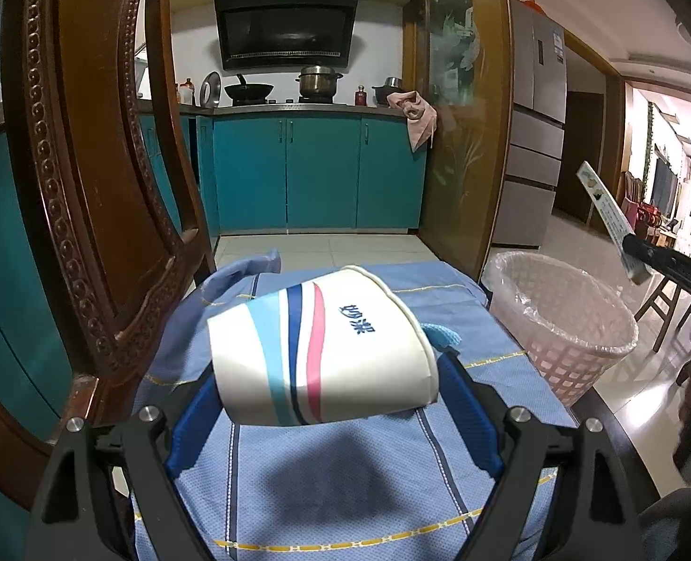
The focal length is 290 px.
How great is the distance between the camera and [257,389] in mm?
93

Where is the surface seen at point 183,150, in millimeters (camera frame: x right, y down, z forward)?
(-220, -179, 322)

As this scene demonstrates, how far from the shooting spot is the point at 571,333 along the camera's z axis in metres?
0.425

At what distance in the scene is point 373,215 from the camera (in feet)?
5.807

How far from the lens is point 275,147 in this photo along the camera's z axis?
4.843ft

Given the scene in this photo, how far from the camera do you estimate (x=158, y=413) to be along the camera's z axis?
2.58 inches

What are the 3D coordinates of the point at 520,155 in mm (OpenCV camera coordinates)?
(1131, -796, 1494)

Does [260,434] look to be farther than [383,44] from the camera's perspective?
No

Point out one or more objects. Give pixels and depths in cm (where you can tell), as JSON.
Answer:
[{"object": "pink lined waste basket", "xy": [567, 324]}, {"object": "blue cloth", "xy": [346, 494], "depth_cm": 17.2}, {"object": "white paper cup", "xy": [327, 338], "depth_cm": 10.3}, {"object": "wooden partition", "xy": [468, 141], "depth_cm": 119.3}, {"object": "fridge", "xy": [534, 117], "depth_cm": 137.1}, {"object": "carved wooden chair", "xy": [86, 211]}]

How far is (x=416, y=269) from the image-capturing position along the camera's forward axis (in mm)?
480

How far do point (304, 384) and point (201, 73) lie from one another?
229.7cm

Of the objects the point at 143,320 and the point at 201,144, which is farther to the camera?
the point at 201,144

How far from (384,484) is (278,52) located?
7.251 ft

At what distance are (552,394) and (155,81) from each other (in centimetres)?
60.7

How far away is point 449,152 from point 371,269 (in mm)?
1248

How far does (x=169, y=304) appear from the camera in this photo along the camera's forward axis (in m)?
0.252

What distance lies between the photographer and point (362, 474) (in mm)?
187
